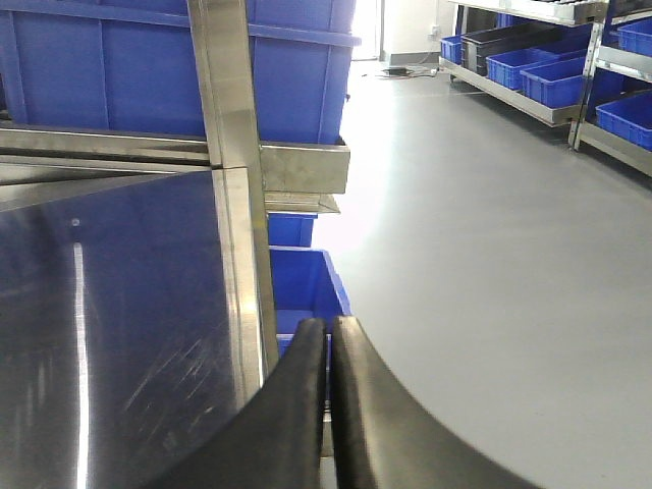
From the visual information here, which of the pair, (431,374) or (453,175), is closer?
(431,374)

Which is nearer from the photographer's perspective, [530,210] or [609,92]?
[530,210]

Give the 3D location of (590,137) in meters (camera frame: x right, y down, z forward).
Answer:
(1.480, -0.507, 2.851)

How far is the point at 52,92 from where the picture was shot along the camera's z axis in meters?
0.673

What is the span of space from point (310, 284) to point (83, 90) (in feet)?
2.335

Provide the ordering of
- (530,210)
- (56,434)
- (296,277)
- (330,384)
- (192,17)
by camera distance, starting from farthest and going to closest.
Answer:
(530,210)
(296,277)
(192,17)
(56,434)
(330,384)

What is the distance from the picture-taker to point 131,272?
430 mm

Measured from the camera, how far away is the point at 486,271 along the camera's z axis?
6.125ft

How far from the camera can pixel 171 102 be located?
70.0 centimetres

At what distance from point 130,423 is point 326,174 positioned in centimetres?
49.8

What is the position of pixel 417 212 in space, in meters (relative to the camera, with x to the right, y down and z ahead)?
(0.420, -0.070, 2.315)

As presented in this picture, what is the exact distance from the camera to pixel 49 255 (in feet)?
1.490

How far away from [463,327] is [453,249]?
49.1cm

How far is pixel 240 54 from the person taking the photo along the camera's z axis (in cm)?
59.1

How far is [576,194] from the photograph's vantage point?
243.0cm

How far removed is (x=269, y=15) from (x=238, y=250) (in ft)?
1.175

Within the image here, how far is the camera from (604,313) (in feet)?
5.364

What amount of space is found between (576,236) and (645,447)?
1.047m

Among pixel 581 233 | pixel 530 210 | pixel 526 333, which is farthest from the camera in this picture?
pixel 530 210

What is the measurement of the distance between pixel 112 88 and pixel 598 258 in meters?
1.835

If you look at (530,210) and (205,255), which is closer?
(205,255)

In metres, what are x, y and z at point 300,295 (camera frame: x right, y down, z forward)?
(-0.063, 0.170, 1.258)

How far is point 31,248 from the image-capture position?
46.5 centimetres
